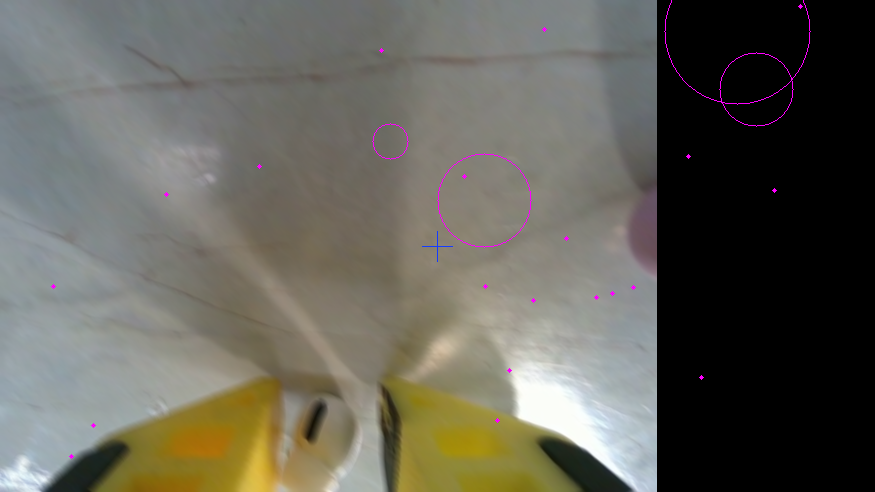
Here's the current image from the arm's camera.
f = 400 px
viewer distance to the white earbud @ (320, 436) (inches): 3.5
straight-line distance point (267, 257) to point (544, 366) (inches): 2.4
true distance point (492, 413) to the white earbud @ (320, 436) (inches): 1.5
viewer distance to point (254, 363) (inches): 3.6
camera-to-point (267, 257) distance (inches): 2.7
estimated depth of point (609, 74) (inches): 1.8
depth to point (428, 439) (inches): 2.5
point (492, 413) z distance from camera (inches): 2.8
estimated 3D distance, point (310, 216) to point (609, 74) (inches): 1.6
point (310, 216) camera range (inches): 2.5
